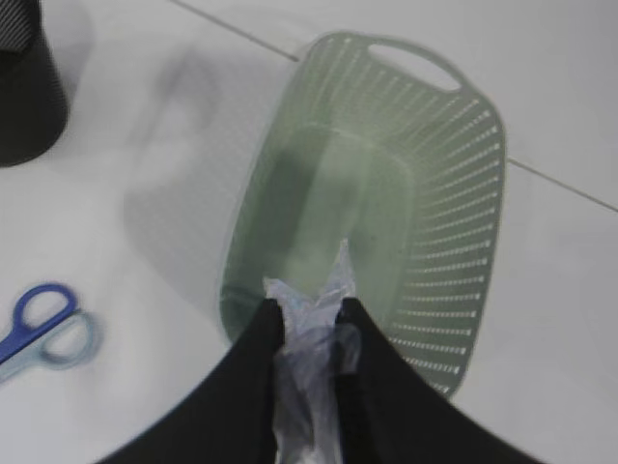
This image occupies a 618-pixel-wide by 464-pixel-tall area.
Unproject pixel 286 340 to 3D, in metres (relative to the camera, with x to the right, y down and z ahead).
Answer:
(-0.005, 0.028, 0.105)

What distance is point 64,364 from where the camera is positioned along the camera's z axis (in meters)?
0.283

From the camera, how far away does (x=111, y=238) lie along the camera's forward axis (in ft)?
1.033

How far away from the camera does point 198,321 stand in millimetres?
317

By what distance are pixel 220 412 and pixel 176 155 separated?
0.292 metres

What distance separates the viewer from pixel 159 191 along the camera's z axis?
0.332 meters

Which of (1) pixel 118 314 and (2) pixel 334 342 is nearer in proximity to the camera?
(2) pixel 334 342

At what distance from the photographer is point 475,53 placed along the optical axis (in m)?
0.445

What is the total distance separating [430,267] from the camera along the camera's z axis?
0.339 m

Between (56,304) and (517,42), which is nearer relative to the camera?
(56,304)

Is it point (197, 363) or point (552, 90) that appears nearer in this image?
point (197, 363)

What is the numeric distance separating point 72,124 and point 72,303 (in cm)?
12.2

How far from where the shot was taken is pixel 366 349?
91 mm

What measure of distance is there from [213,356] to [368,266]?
12.8cm

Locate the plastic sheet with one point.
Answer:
(314, 324)

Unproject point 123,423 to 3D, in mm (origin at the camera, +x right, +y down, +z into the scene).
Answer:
(-114, 127, 290)

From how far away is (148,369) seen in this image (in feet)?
0.988

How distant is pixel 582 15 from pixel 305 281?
416 millimetres
